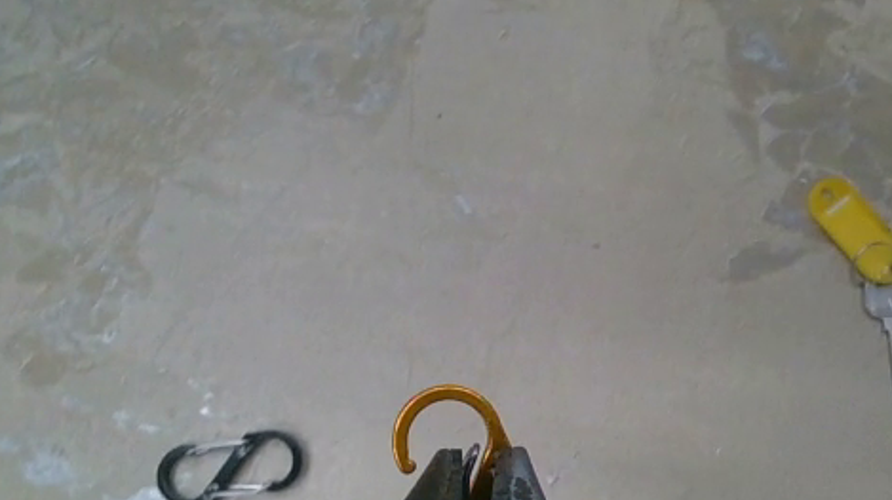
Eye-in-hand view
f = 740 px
Q: Keeping the black clip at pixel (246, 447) where it is, which way must the yellow-tagged key be moved to reach it, right or left?
A: Left.
Q: Up or down: where is the yellow-tagged key in the image relative to the black clip?
A: Up.
Q: Is the black clip narrow enough to fit between fingers with a 10 mm opening?
A: No.
